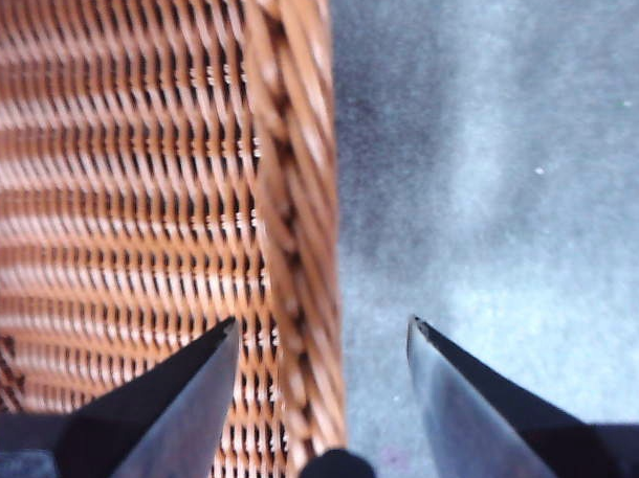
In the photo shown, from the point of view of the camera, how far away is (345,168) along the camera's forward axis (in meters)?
0.152

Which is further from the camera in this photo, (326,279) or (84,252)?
(84,252)

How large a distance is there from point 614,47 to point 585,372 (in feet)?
0.320

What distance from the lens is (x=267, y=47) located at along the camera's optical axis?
0.097m

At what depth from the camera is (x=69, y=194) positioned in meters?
0.176

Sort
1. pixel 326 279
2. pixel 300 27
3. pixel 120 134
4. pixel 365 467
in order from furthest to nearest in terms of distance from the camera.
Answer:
1. pixel 120 134
2. pixel 326 279
3. pixel 300 27
4. pixel 365 467

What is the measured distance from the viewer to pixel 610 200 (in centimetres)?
13.2

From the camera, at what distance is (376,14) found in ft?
0.442

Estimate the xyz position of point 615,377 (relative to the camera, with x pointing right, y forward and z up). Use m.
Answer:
(0.093, 0.147, -0.044)

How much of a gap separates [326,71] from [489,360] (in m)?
0.112

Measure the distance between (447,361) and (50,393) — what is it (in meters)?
0.185

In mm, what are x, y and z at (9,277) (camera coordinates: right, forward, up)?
(-127, 197, -16)

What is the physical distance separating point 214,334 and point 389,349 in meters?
0.077

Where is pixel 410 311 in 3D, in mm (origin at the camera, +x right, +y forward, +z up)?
(31, 161, -25)

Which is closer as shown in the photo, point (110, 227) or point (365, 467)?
point (365, 467)

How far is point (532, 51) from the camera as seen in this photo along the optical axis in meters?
0.126

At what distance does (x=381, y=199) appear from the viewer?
152mm

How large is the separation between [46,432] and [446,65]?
0.412 feet

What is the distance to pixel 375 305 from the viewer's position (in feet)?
0.539

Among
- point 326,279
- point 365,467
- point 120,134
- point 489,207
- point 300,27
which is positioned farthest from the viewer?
point 120,134

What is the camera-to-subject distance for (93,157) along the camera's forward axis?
169 mm

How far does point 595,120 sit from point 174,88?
0.124 metres

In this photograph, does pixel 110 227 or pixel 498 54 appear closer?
pixel 498 54
